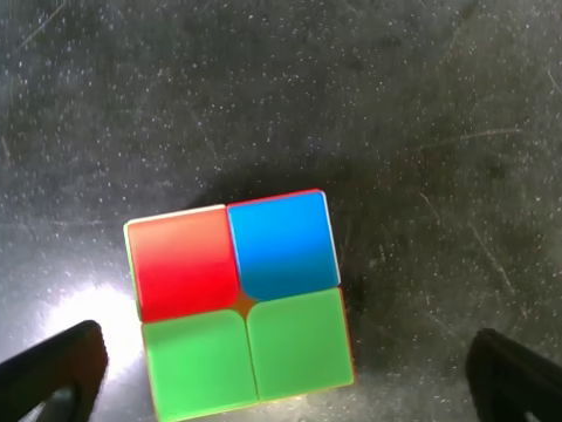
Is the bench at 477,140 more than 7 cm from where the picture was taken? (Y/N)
Y.
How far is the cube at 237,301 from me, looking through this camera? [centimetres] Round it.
10 cm.
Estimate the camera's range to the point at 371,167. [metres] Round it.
0.15 m.
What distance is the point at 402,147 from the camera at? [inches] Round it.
6 in.
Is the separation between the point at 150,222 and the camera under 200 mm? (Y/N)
Y.
